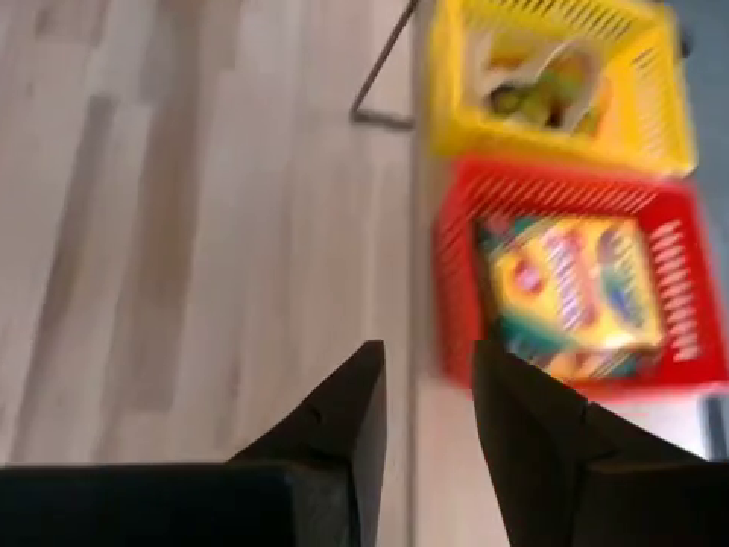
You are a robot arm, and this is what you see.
Tell me whether the yellow-and-green crayon box at (574, 289) is left or right of the end effector.
Right.
The red basket at (685, 274) — left of the gripper or not? Write 1 for yes and 0 for no.
0
